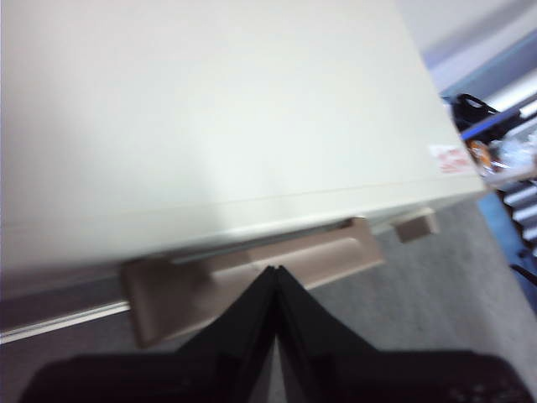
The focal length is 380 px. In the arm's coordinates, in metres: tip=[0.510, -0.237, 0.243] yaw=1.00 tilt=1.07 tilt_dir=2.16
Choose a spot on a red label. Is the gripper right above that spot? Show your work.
Red label: at (450, 159)
Spot straight below the gripper: (253, 305)
Offset right in the image ≈ 0.157 m
Offset up in the image ≈ 0.132 m
Image right, in the arm's axes = (cos(yaw), sin(yaw)) = (cos(1.00), sin(1.00)) = (0.540, 0.841)
Image up, in the arm's axes = (-sin(yaw), cos(yaw)) = (-0.841, 0.540)
Move = offset right × image right + offset up × image up = 0.157 × (0.540, 0.841) + 0.132 × (-0.841, 0.540) = (-0.026, 0.203) m
Target = tip + move = (0.510, -0.237) + (-0.026, 0.203) = (0.484, -0.034) m
Length of the move = √((-0.026)² + 0.203²) = 0.205 m
Lined up (within 0.02 m)? 0.205 ≥ 0.02, so no
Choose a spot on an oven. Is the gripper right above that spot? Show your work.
Oven: at (209, 117)
Spot straight below the gripper: (253, 305)
Offset right in the image ≈ -0.027 m
Offset up in the image ≈ 0.071 m
Image right, in the arm's axes = (cos(yaw), sin(yaw)) = (cos(1.00), sin(1.00)) = (0.540, 0.841)
Image up, in the arm's axes = (-sin(yaw), cos(yaw)) = (-0.841, 0.540)
Move = offset right × image right + offset up × image up = -0.027 × (0.540, 0.841) + 0.071 × (-0.841, 0.540) = (-0.074, 0.016) m
Target = tip + move = (0.510, -0.237) + (-0.074, 0.016) = (0.436, -0.221) m
Length of the move = √((-0.074)² + 0.016²) = 0.076 m
Lined up (within 0.02 m)? 0.076 ≥ 0.02, so no
